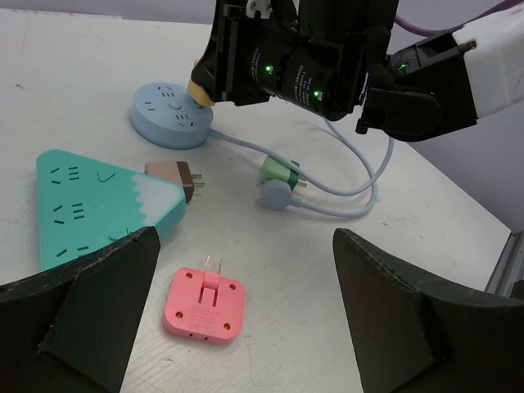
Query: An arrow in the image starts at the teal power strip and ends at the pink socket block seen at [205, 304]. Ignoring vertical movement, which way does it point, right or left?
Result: Right
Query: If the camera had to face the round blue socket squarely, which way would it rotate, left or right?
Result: Left
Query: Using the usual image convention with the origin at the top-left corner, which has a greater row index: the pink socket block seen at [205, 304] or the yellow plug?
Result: The pink socket block
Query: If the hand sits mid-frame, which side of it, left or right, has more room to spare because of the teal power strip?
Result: Right
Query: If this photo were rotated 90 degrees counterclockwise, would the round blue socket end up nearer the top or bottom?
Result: Bottom
